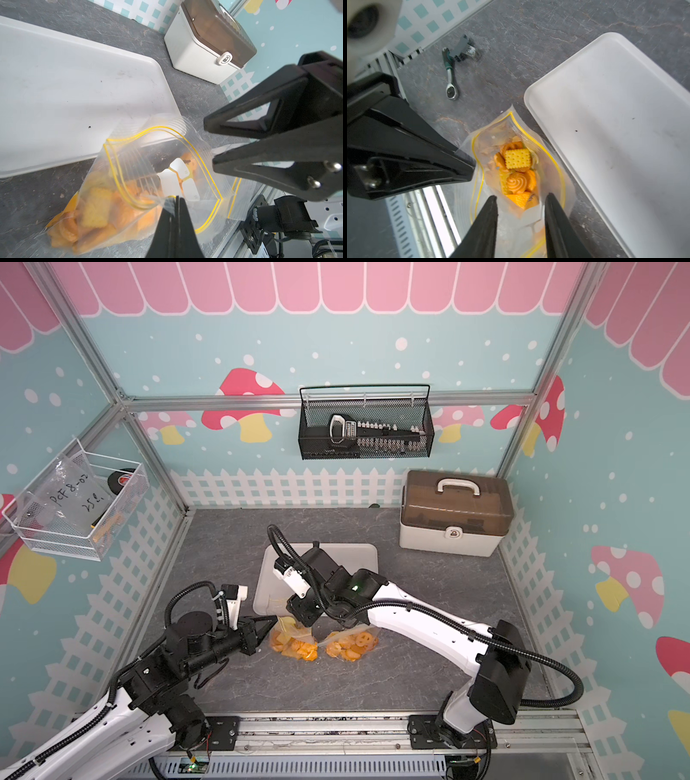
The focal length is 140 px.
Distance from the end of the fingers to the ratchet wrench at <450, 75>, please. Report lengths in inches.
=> About 15.0 in straight-line.
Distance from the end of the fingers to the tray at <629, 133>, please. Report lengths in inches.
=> About 11.6 in straight-line.
